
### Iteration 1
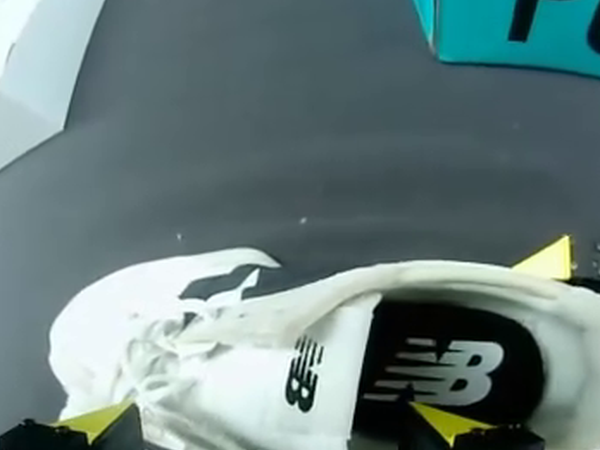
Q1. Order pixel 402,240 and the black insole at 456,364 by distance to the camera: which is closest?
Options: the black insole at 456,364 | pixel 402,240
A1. the black insole at 456,364

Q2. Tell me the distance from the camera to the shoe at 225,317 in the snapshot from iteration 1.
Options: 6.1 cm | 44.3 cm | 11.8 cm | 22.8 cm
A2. 11.8 cm

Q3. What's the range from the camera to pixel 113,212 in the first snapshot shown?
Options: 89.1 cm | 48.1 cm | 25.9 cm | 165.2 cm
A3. 25.9 cm


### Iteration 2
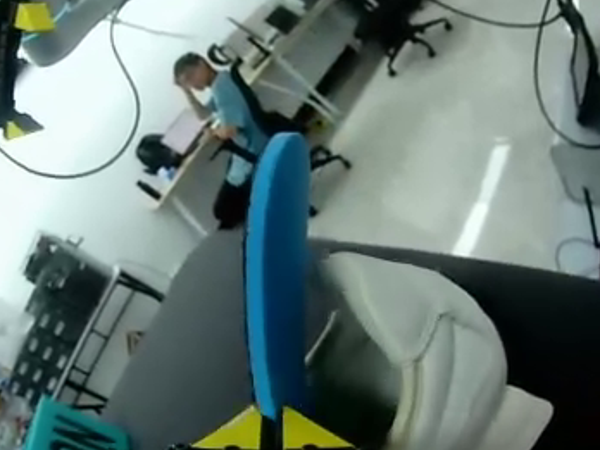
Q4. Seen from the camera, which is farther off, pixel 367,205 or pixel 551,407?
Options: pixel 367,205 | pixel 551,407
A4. pixel 367,205

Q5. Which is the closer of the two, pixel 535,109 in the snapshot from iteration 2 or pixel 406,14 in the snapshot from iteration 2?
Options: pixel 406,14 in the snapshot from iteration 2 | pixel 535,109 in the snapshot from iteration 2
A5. pixel 535,109 in the snapshot from iteration 2

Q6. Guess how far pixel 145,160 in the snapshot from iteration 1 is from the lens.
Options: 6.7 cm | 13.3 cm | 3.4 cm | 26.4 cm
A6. 26.4 cm

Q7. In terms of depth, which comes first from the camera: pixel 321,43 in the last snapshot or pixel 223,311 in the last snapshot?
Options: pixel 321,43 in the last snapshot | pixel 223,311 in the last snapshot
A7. pixel 223,311 in the last snapshot

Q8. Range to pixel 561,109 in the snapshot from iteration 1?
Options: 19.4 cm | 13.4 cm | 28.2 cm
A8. 19.4 cm

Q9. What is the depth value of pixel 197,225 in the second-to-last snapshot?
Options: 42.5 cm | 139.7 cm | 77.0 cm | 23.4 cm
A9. 23.4 cm

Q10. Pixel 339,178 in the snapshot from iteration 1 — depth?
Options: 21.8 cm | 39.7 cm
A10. 21.8 cm

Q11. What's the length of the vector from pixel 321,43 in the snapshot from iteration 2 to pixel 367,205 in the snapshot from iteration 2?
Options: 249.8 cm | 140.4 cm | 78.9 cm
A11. 249.8 cm

